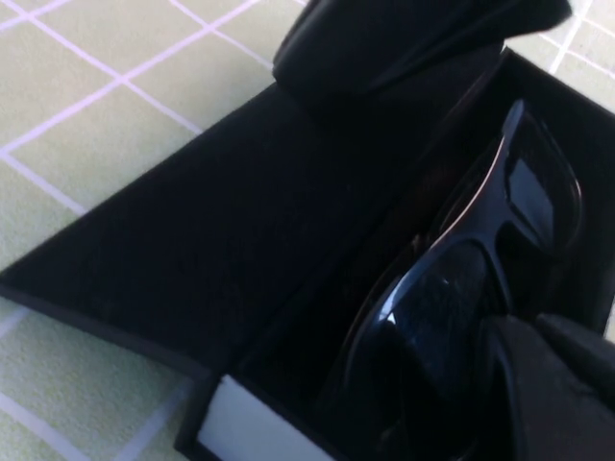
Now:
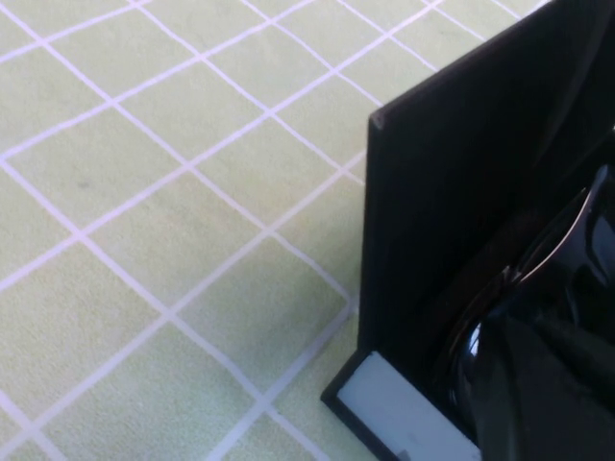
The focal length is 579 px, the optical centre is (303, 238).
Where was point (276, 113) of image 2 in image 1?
[130, 80]
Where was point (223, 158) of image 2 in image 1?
[53, 140]
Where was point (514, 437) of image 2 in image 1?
on the gripper
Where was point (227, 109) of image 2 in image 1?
[61, 77]
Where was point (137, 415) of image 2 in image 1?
out of view
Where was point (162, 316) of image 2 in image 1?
out of view
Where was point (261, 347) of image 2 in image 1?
[101, 399]
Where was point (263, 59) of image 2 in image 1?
[114, 15]
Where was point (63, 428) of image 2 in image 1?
out of view
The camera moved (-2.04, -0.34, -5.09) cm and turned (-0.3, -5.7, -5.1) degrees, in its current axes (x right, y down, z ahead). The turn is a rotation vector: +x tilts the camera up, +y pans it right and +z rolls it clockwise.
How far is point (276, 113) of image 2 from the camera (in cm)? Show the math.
In image 1: (130, 80)
Lens distortion: small
Corrected for the turn = (130, 80) rotated by (0.3, 5.7, 5.1) degrees = (205, 68)
Parallax in x = 205 - 276 = -71 px
Pixels from centre = 205 - 303 = -98 px
Depth = (focal length · move right - pixels from centre · move ahead) / parallax = (579 · (-2.04) - (-98) · (-5.09)) / (-71) = (-1181.16 - 498.82) / (-71) = -1679.98 / (-71) = 23.7 cm
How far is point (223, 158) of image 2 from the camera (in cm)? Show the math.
In image 1: (53, 140)
Lens distortion: small
Corrected for the turn = (53, 140) rotated by (0.3, 5.7, 5.1) degrees = (128, 122)
Parallax in x = 128 - 223 = -95 px
Pixels from centre = 128 - 303 = -175 px
Depth = (focal length · move right - pixels from centre · move ahead) / parallax = (579 · (-2.04) - (-175) · (-5.09)) / (-95) = (-1181.16 - 890.75) / (-95) = -2071.91 / (-95) = 21.8 cm
